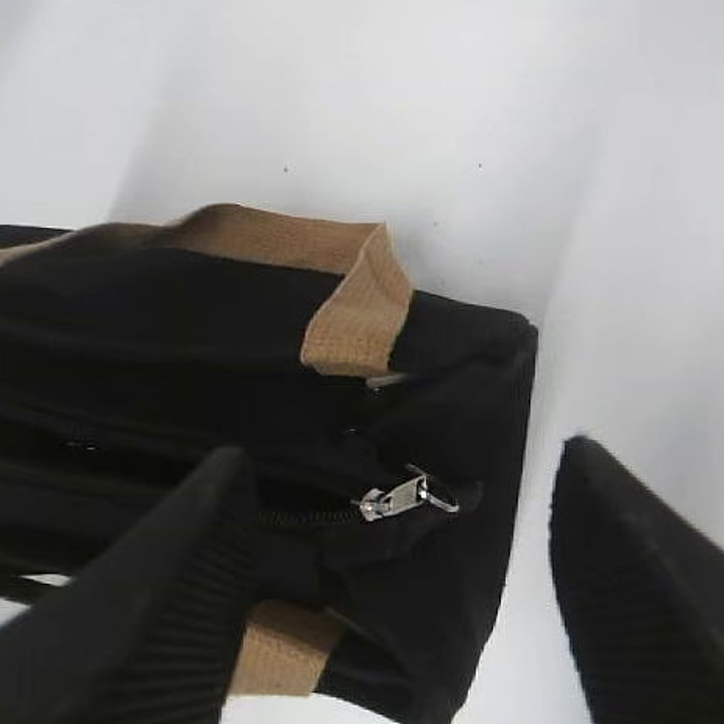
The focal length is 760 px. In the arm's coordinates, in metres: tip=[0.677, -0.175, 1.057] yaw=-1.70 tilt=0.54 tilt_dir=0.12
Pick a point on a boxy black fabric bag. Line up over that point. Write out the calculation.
Boxy black fabric bag: at (99, 354)
Spot straight below the gripper: (473, 444)
Error right in the picture ≈ -0.102 m
Error up in the picture ≈ 0.034 m
Picture right, in the arm's axes = (cos(yaw), sin(yaw)) = (cos(-1.70), sin(-1.70)) = (-0.129, -0.992)
Picture up, in the arm's axes = (-sin(yaw), cos(yaw)) = (0.992, -0.129)
Move = error right * picture right + error up * picture up = -0.102 * (-0.129, -0.992) + 0.034 * (0.992, -0.129) = (0.047, 0.097) m
Target = tip + move = (0.677, -0.175) + (0.047, 0.097) = (0.724, -0.078) m
Distance to move = sqrt(0.047^2 + 0.097^2) = 0.108 m
Lined up to begin with (within 0.02 m)? 0.108 >= 0.02, so no
